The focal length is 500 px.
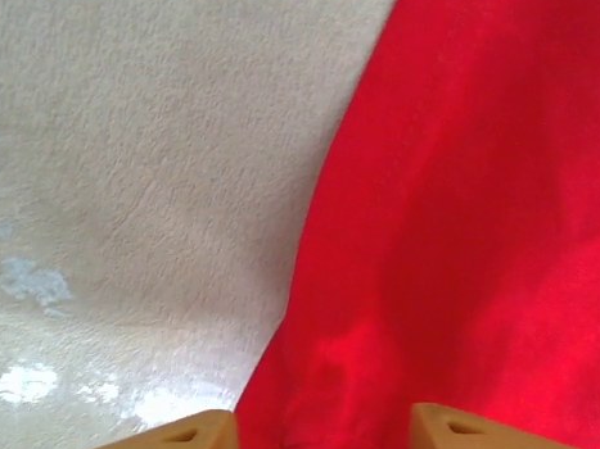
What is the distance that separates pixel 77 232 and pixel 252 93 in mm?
47

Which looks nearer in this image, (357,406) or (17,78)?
(17,78)

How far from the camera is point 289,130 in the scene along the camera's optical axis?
0.361 feet

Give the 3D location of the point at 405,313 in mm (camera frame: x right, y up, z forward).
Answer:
(25, -21, 119)

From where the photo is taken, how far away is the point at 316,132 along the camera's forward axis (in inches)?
4.37

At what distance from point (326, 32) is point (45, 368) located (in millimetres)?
97

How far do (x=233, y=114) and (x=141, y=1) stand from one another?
2.7cm

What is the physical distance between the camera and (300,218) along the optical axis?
0.376 ft

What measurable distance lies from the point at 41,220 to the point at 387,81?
7.8 centimetres

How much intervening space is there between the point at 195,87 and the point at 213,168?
17 mm

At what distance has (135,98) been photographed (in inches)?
4.08

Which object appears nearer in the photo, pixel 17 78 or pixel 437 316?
pixel 17 78

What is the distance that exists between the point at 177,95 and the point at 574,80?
3.46 inches

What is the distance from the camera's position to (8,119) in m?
0.101

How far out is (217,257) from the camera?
0.372ft

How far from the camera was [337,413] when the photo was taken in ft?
0.390

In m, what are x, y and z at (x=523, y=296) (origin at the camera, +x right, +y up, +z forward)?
(0.056, -0.018, 0.122)

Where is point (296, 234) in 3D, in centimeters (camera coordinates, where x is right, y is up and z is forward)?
(-0.1, -0.2, 11.5)

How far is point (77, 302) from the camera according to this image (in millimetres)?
110

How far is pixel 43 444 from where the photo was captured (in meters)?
0.116
